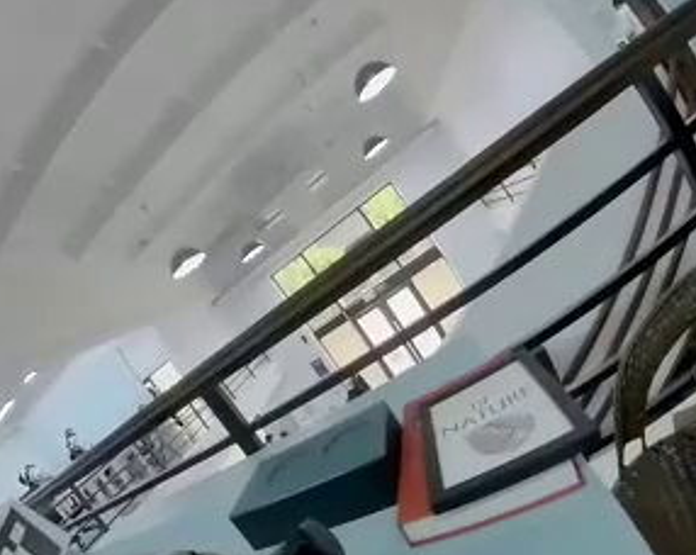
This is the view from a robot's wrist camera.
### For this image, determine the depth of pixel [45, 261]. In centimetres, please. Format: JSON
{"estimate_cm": 396}

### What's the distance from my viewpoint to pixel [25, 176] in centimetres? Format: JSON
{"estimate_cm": 287}

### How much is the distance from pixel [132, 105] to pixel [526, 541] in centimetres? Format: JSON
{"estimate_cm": 454}

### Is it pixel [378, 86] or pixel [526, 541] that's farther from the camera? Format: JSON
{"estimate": "pixel [378, 86]"}

